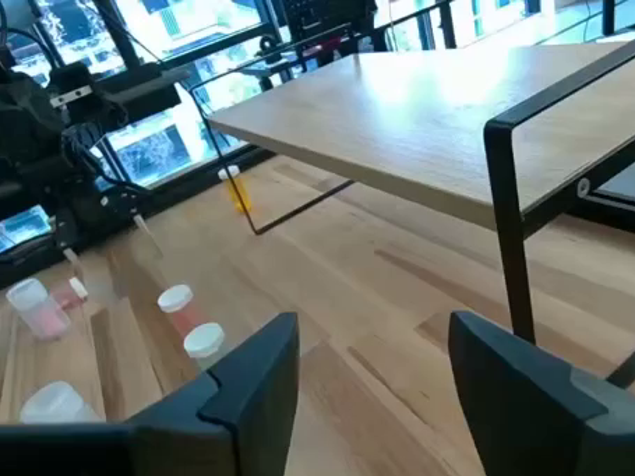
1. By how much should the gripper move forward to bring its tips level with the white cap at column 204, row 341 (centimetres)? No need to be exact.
It's 16 cm.
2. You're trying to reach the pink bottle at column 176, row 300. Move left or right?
Left, as far as I can tell.
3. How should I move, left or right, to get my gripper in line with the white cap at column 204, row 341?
Left.
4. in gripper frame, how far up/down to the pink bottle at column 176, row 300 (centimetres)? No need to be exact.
It's 10 cm down.
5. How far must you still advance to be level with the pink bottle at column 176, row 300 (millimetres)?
Close to 218 mm.
